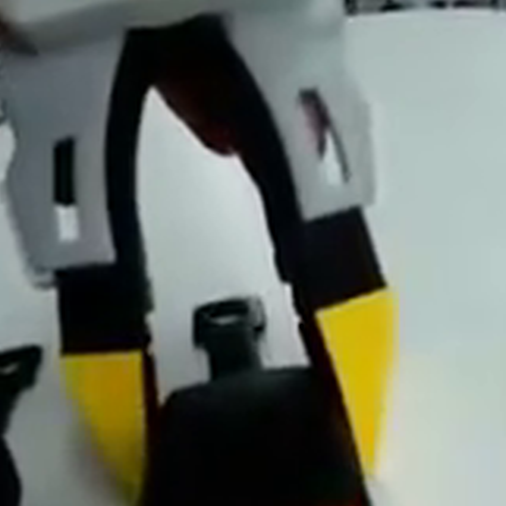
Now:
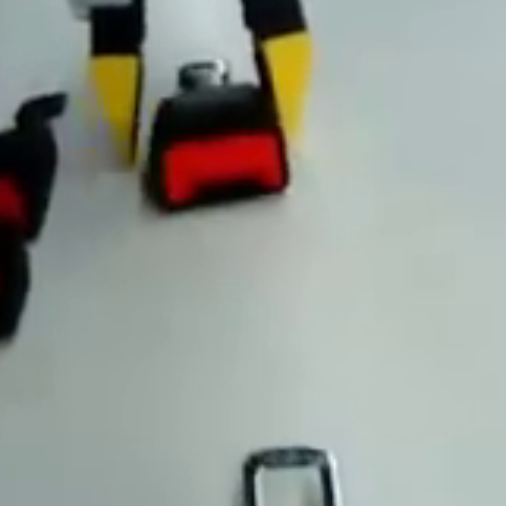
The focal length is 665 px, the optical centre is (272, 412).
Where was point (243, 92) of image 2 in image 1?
[290, 381]
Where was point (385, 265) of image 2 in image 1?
out of view
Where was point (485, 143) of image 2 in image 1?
out of view
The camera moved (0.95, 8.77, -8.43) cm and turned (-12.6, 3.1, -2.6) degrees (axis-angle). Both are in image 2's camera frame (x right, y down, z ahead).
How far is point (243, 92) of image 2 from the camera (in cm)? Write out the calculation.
Same point in image 1: (290, 381)
Lens distortion: too large to triangulate
Depth by eye ≈ 25.2 cm
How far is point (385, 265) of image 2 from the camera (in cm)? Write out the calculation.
Same point in image 1: out of view, so can't triangulate
Depth by eye ≈ 21.7 cm
